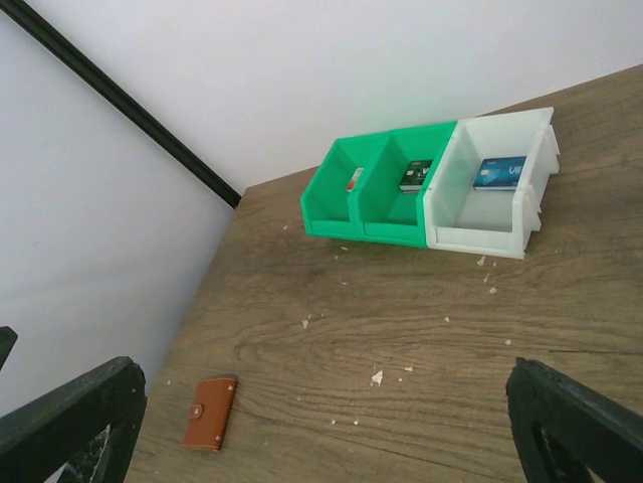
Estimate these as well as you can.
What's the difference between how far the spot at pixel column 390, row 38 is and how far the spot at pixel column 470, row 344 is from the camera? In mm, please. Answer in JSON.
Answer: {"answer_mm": 147}
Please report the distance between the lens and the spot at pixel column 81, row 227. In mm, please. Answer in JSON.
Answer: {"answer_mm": 762}
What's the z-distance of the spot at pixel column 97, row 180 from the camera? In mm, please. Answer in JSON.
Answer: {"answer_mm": 796}
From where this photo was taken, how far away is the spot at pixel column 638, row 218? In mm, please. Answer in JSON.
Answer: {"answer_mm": 408}
